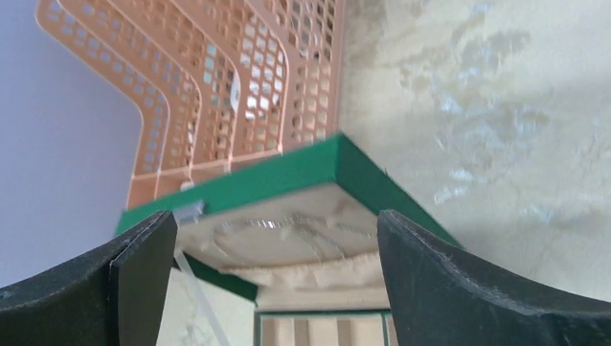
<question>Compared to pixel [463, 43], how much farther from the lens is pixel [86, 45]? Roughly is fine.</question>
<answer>17cm</answer>
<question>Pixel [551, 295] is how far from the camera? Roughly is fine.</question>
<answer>8cm</answer>
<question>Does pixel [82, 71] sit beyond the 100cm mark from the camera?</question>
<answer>no</answer>
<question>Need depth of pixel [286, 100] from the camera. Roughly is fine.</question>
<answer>44cm</answer>
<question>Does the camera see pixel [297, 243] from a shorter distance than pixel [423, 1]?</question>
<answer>yes</answer>
